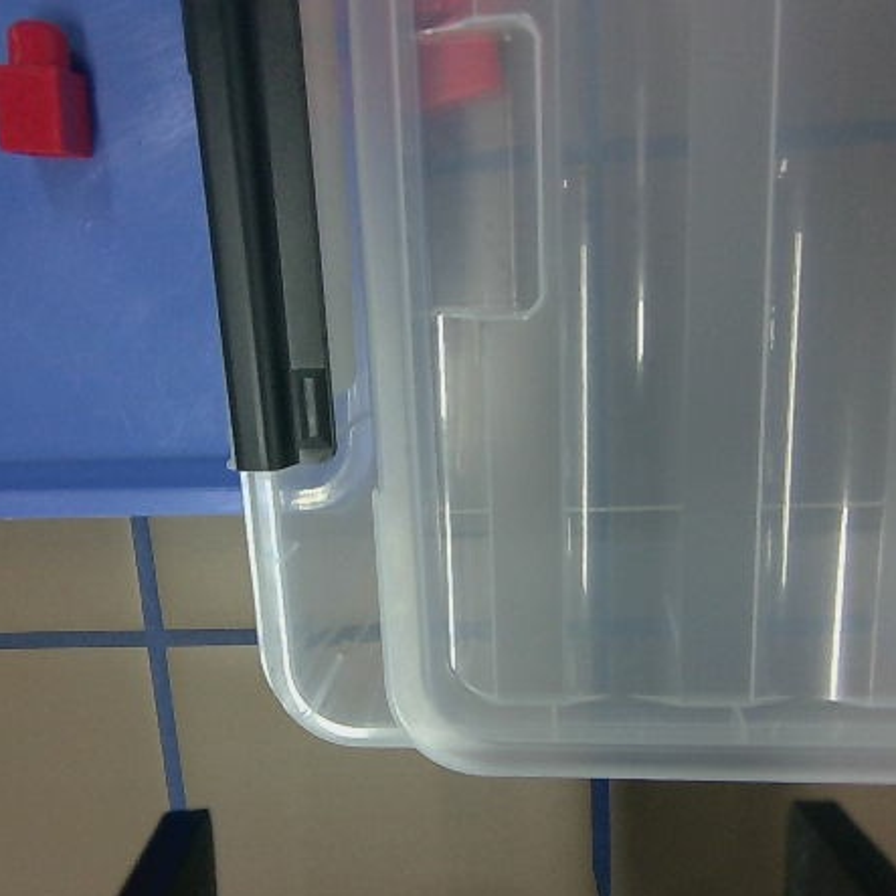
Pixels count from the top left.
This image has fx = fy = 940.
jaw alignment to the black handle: left 5.7 cm; up 12.0 cm
